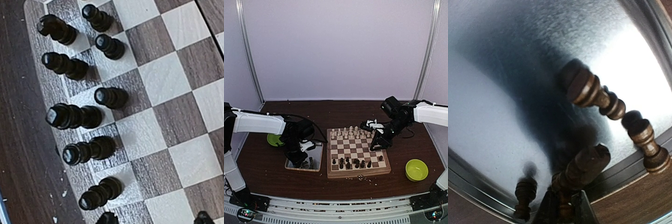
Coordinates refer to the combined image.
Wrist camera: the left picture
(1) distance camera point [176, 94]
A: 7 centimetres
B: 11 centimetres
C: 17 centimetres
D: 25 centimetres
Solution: C
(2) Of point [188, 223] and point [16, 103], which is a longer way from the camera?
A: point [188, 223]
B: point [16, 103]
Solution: B
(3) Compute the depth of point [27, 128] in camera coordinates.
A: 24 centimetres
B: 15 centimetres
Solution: A
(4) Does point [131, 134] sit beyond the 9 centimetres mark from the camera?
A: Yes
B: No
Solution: A
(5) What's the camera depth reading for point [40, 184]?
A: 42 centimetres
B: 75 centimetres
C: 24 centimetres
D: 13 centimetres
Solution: C
